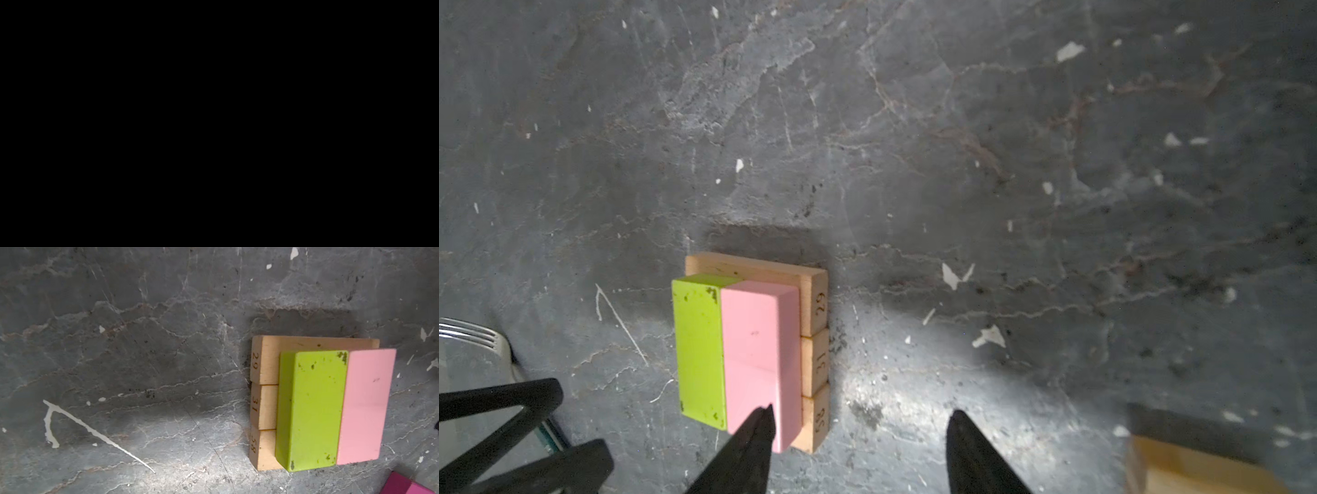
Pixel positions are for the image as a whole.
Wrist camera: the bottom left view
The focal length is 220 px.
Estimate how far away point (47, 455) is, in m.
0.121
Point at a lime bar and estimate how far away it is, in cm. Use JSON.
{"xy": [311, 409], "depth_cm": 11.6}
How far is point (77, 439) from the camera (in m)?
0.123
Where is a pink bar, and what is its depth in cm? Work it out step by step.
Position in the image: (366, 406)
Edges: (357, 462), (373, 349)
Size in the image = √((373 − 357)² + (462 − 349)²) = 114 px
True size ≈ 6.1 cm
Distance from the camera = focal length × true size ÷ size in the image = 220 × 6.1 ÷ 114 = 11.8 cm
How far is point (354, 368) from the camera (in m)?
0.115
